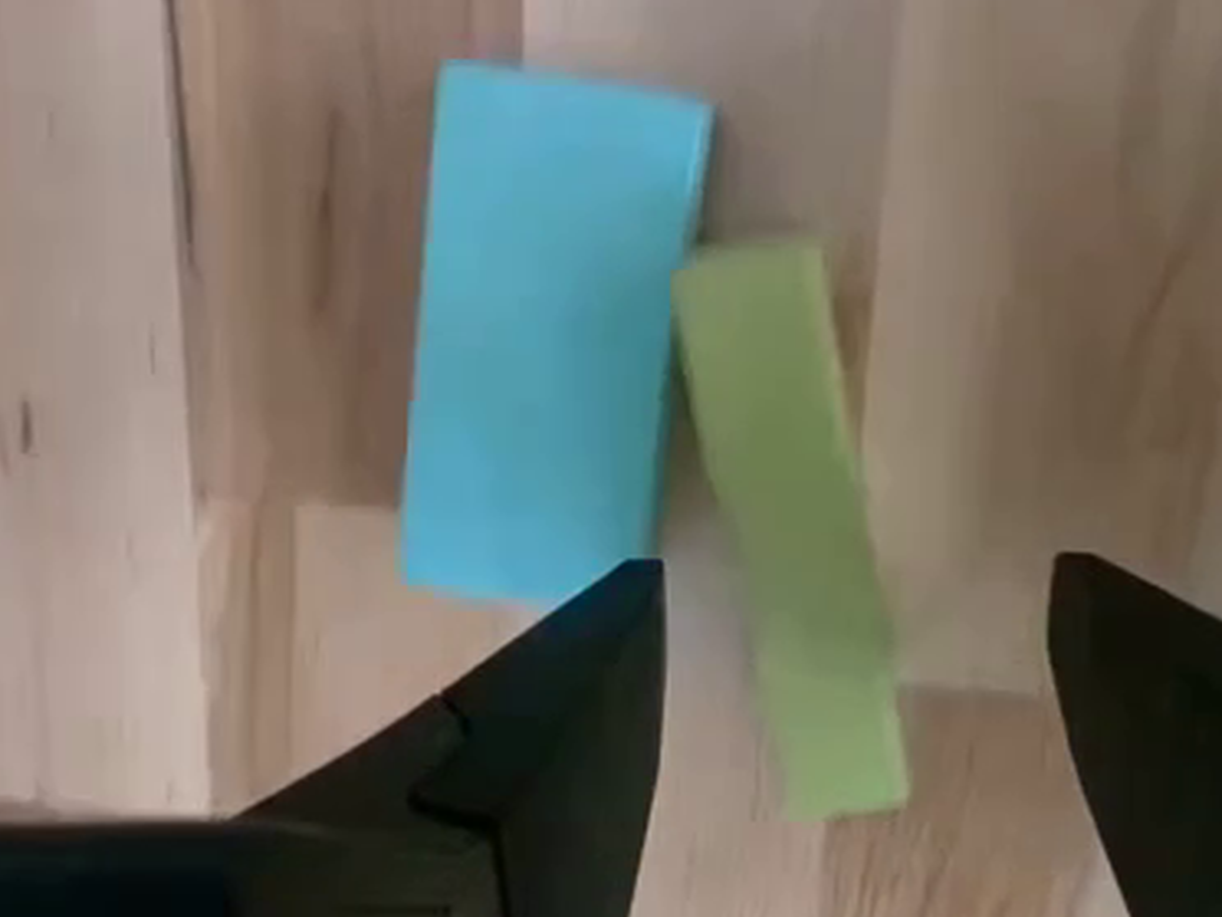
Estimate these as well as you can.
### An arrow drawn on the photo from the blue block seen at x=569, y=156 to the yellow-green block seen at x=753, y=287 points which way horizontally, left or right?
right

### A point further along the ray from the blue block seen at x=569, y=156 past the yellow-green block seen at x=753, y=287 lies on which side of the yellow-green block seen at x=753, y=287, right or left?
right

